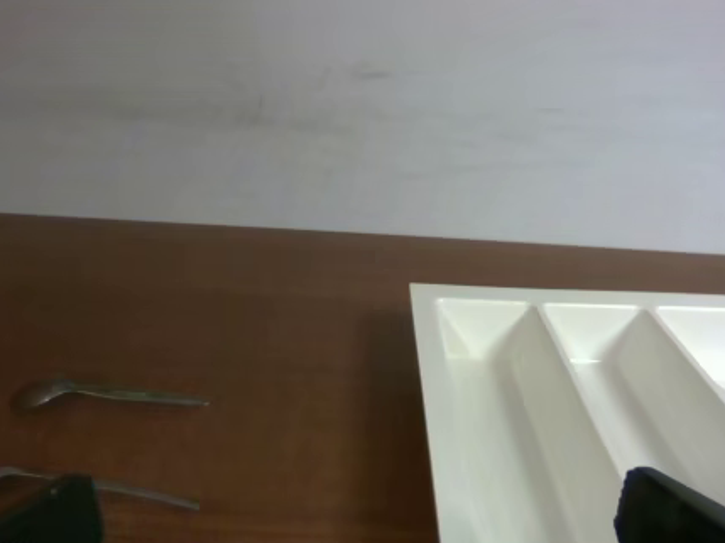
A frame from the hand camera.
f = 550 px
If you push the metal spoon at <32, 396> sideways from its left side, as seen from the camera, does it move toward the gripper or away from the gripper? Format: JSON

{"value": "toward the gripper"}

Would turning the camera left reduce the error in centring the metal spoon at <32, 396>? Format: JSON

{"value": "yes"}

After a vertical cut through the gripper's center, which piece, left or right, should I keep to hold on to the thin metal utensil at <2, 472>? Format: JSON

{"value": "left"}

